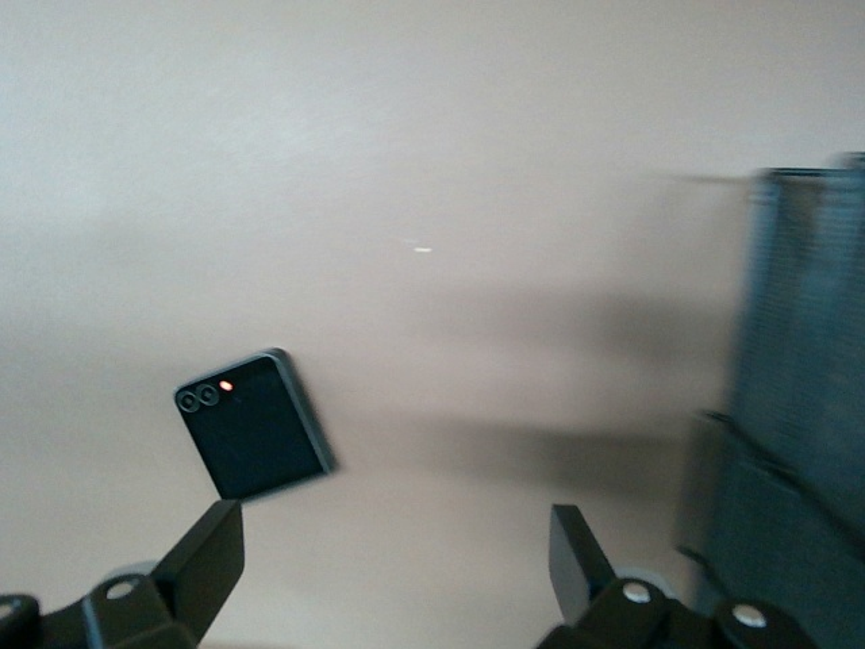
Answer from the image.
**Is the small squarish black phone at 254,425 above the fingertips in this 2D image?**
yes

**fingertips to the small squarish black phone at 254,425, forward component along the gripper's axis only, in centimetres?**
14.4

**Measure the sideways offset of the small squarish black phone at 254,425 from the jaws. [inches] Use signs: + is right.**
-3.7

